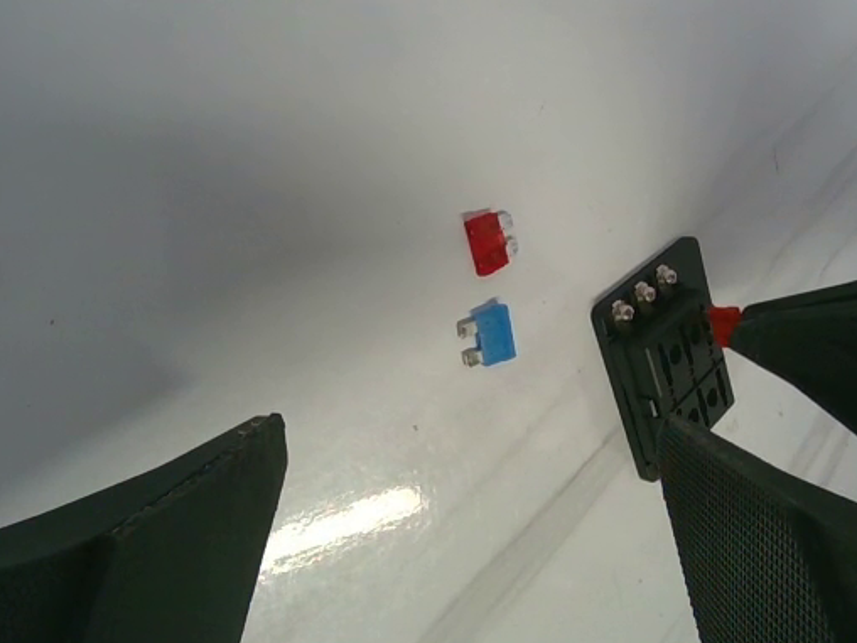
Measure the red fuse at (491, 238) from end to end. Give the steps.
True size ≈ 1.9 cm
Edges: (485, 211), (499, 268)
Size in the image = √((499 - 485)² + (268 - 211)²) = 59 px
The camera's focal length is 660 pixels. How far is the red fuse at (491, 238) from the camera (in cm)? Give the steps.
Depth = focal length · true size / size in the image = 660 · 1.9 / 59 = 21.3 cm
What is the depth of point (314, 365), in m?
0.184
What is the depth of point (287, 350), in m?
0.179
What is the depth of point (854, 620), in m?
0.066
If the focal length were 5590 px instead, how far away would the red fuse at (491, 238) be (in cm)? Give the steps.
Depth = focal length · true size / size in the image = 5590 · 1.9 / 59 = 180.0 cm
